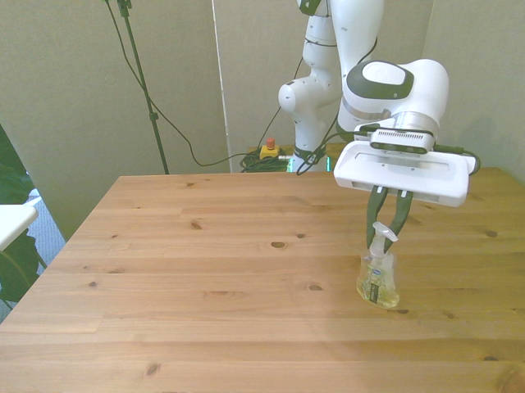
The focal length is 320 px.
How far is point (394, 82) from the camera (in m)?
0.52
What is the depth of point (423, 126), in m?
0.50
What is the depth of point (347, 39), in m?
0.67
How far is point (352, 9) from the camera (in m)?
0.63
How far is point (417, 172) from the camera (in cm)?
49.3
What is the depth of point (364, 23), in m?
0.65
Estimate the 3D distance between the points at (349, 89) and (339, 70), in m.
0.17
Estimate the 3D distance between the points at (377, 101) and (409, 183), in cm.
15.0
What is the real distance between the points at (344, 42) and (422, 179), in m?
0.36
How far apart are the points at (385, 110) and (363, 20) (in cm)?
22.5
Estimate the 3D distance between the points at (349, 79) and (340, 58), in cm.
16.7
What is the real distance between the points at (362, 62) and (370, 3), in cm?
17.3
